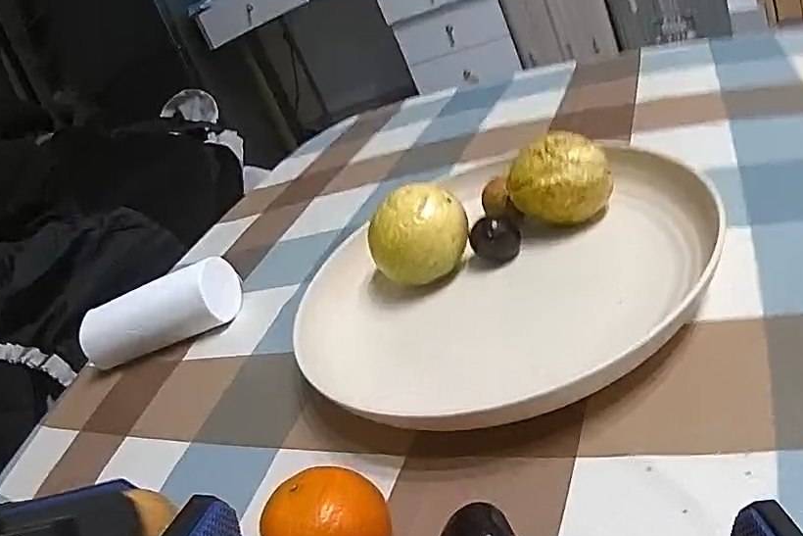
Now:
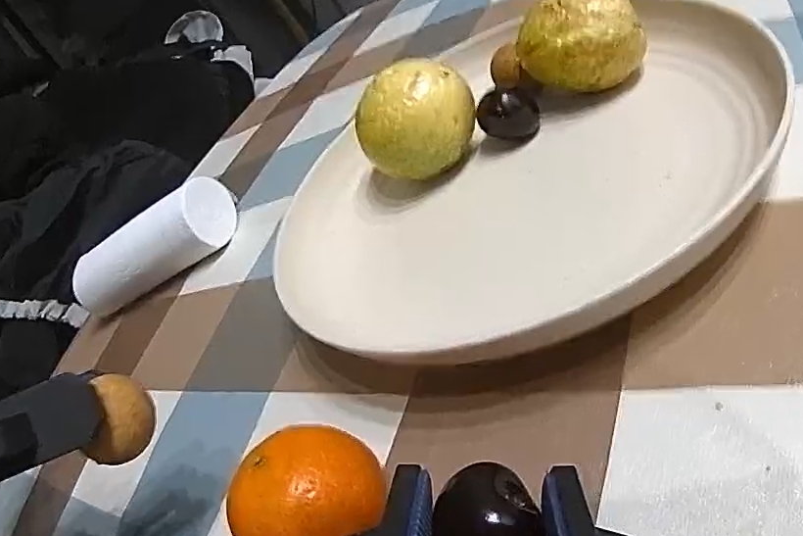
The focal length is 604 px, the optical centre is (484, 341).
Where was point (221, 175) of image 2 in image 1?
[225, 256]
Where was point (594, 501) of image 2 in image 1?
[554, 534]
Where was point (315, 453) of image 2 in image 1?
[341, 485]
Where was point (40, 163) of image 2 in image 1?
[38, 212]
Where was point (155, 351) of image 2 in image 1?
[158, 407]
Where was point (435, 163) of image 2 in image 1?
[432, 272]
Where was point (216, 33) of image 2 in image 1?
[211, 115]
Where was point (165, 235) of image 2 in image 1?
[176, 305]
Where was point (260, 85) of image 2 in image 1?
[254, 174]
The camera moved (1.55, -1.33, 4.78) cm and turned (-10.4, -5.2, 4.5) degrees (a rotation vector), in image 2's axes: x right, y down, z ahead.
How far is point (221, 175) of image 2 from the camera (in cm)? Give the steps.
Match in image 1: (225, 256)
Lens distortion: too large to triangulate
Depth ≈ 41.7 cm
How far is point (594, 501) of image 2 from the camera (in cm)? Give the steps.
Match in image 1: (554, 534)
Lens distortion: too large to triangulate
Depth ≈ 13.4 cm
